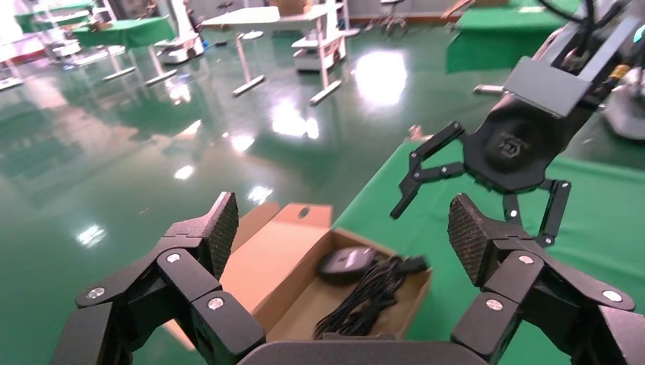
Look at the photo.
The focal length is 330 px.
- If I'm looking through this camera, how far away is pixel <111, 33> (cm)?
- Looks like 409.2 centimeters.
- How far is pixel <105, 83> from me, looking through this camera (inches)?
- The camera is 177.7 inches from pixel <105, 83>.
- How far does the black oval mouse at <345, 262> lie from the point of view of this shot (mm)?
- About 535 millimeters from the camera.
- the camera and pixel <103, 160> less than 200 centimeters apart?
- No
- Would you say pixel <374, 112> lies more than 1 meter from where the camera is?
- Yes
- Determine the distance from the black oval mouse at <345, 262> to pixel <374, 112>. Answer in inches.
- It comes to 98.6 inches.
